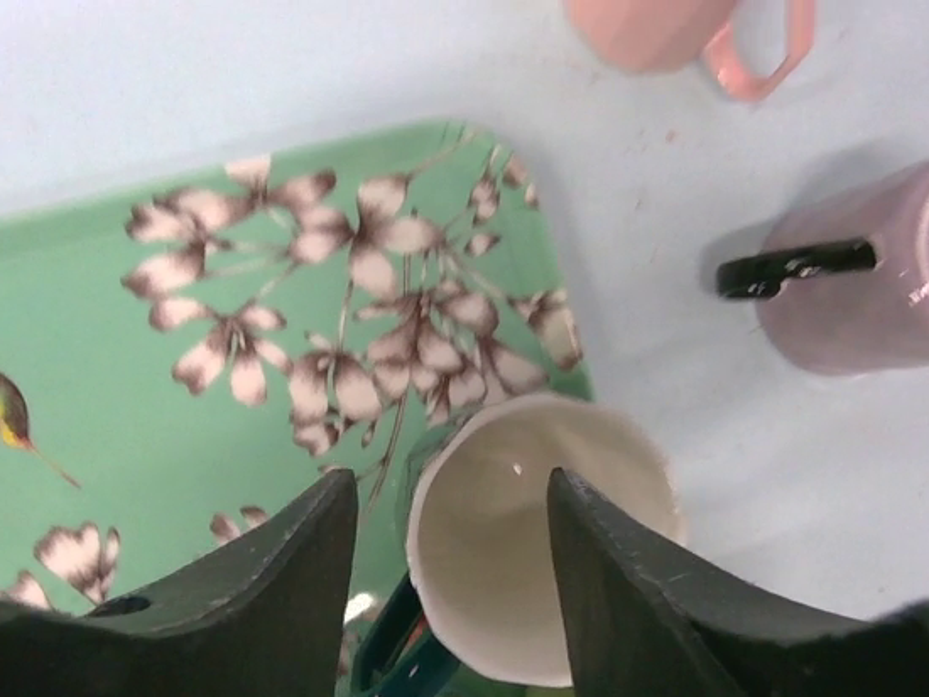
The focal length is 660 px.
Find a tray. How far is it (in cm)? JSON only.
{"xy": [142, 363], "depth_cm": 27.7}
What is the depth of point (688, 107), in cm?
32.6
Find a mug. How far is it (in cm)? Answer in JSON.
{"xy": [867, 279], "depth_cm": 26.3}
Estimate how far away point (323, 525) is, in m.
0.116
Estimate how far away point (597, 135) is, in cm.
31.7
